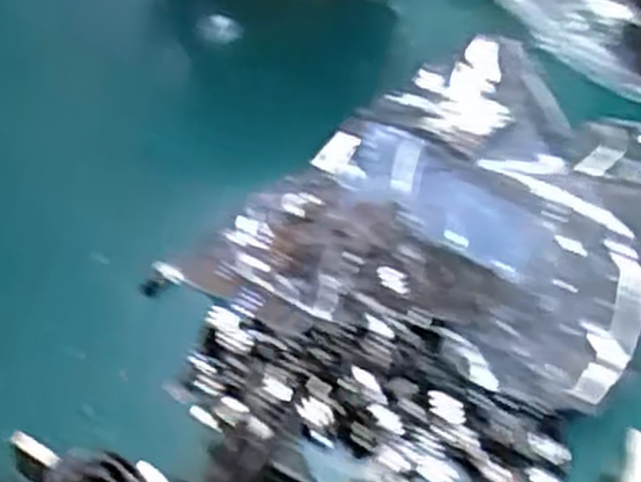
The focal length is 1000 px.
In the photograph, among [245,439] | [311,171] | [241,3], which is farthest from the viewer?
[241,3]

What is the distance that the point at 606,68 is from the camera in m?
0.448

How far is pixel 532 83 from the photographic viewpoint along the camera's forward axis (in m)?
0.380

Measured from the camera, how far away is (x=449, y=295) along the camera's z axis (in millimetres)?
330

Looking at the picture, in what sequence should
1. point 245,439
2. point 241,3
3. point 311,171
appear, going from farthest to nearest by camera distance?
point 241,3
point 311,171
point 245,439

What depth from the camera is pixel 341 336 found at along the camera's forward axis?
31.4cm

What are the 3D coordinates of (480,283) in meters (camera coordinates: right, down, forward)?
(0.053, 0.014, 0.335)

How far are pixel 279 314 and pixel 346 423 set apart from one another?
0.042 m

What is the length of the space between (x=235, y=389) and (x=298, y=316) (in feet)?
0.107

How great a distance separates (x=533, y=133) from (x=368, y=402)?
0.430 feet

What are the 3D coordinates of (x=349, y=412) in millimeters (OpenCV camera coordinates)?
(9, 51, 301)

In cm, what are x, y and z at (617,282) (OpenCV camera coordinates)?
(9.0, 1.3, 31.0)

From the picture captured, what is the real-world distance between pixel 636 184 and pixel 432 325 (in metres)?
0.099

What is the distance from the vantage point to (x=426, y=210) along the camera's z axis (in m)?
0.361

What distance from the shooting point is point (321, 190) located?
0.357 meters

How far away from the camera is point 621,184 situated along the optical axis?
1.194 ft

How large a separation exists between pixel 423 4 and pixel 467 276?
0.724 ft

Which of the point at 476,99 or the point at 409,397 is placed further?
the point at 476,99

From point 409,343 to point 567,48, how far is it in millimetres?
197

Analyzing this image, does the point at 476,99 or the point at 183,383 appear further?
the point at 476,99

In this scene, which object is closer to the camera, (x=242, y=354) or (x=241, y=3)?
(x=242, y=354)

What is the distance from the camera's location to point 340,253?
33.5cm

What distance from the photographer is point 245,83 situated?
0.484 metres
